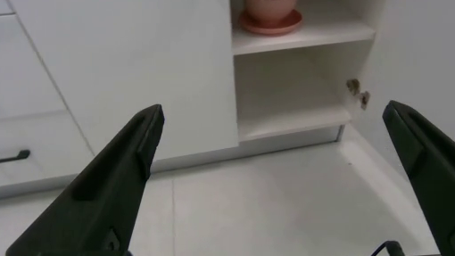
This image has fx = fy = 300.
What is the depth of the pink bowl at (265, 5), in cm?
72.9
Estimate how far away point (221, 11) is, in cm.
58.1
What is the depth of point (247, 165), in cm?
90.8
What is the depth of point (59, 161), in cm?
74.0
